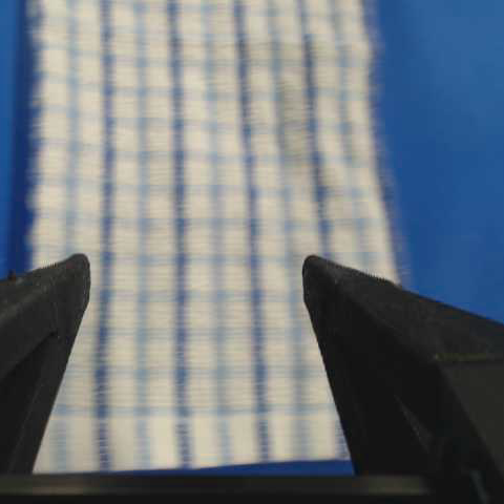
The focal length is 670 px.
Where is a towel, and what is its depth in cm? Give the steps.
Position in the image: (201, 231)
Endpoints: (29, 236), (390, 226)
Span in the image = √((390 − 29)² + (236 − 226)²) = 361 px
Real span ≈ 13.6 cm
Depth = focal length × real span / span in the image = 670 × 13.6 / 361 = 25.2 cm
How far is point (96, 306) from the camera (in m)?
0.238
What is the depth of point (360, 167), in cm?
26.1
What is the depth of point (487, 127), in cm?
27.1
